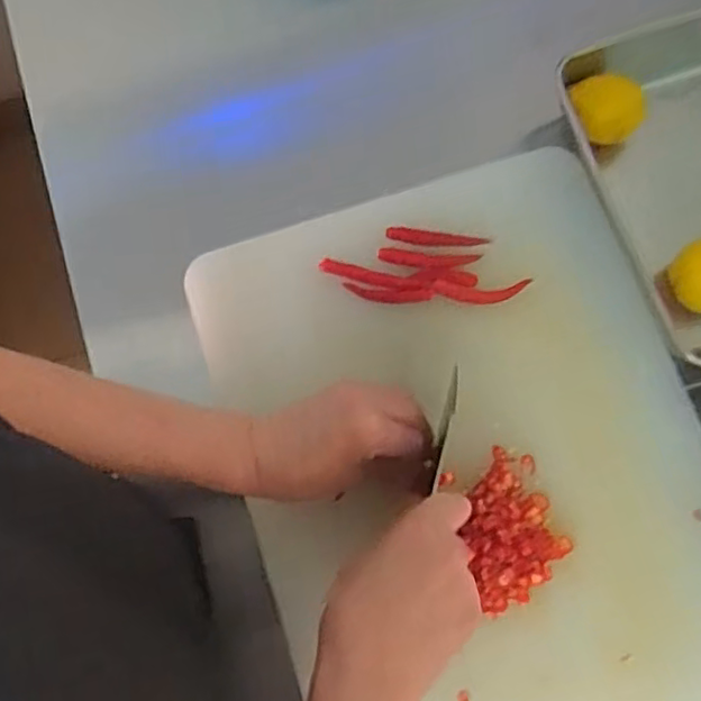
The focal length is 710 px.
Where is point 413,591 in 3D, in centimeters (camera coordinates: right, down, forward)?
(3.2, 12.2, 36.1)

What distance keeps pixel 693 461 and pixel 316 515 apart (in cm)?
26.9

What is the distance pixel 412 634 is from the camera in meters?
0.352

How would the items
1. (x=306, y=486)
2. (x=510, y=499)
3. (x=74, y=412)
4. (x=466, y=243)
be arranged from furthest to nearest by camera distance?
(x=466, y=243) → (x=510, y=499) → (x=306, y=486) → (x=74, y=412)

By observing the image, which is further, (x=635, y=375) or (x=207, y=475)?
(x=635, y=375)

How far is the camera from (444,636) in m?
0.365

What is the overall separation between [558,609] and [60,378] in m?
0.358

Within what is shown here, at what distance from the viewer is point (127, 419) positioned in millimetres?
394

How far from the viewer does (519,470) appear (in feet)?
1.605

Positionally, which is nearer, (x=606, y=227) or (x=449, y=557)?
(x=449, y=557)

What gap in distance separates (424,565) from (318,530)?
0.177 m

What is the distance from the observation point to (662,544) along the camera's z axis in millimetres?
487

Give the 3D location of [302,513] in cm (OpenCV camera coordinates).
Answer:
(-3.6, 12.2, 53.4)

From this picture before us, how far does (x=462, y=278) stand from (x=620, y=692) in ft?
0.969

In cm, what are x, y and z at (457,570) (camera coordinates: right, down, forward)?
(5.7, 11.7, 38.2)

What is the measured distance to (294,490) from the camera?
427 mm

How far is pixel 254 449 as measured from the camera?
0.414 metres

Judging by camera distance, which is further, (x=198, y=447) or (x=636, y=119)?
(x=636, y=119)

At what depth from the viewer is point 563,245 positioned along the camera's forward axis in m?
0.508

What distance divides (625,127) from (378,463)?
32.4 cm

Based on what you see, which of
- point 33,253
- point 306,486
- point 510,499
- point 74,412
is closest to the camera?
point 74,412

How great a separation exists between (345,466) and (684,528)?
243 millimetres

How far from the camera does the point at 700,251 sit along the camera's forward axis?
0.493 meters
